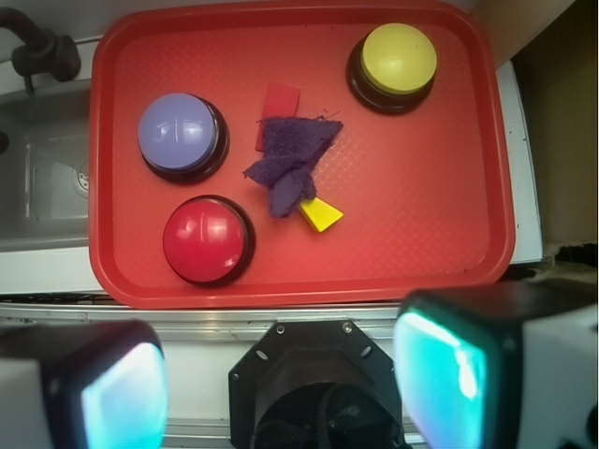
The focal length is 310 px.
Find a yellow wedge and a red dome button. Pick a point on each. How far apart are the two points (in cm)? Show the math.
Yellow wedge: pixel (321, 215), depth ≈ 26.9 cm
Red dome button: pixel (204, 240), depth ≈ 26.5 cm
Gap across the image ≈ 10.3 cm
Depth gap = 26.9 − 26.5 = 0.4 cm
Straight-line distance = √(gap across the image² + depth gap²) = √(10.3² + 0.4²) = 10.3 cm
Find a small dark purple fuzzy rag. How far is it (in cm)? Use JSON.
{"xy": [292, 164], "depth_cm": 25.2}
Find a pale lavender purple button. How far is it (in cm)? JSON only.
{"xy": [177, 133], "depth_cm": 27.2}
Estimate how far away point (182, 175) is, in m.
0.287
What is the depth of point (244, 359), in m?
0.271
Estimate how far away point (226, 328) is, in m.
0.285
